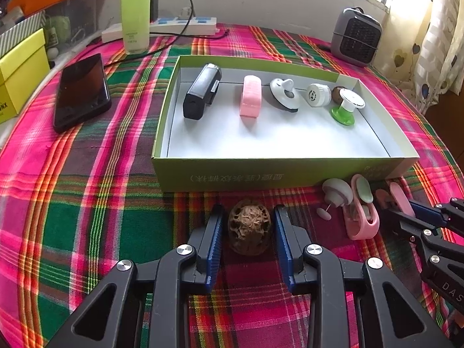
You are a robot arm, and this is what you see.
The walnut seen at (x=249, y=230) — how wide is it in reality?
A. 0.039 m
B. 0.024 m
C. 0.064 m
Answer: B.
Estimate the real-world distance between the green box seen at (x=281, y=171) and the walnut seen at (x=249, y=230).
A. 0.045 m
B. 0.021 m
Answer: A.
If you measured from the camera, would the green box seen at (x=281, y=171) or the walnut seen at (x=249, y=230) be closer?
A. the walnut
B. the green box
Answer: A.
